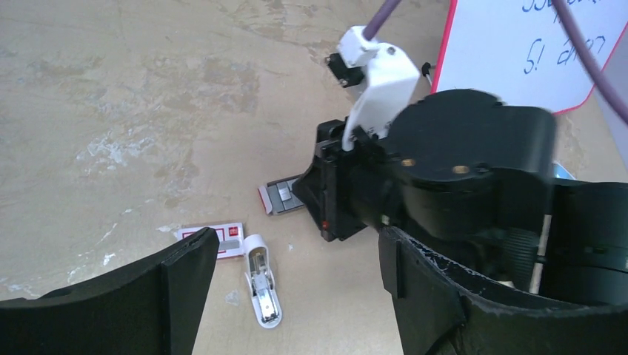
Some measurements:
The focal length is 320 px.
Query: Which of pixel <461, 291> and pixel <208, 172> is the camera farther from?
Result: pixel <208, 172>
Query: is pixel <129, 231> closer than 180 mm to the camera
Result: No
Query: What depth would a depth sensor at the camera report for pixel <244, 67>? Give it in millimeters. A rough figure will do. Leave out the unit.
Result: 435
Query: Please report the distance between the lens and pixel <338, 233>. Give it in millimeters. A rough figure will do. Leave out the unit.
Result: 265
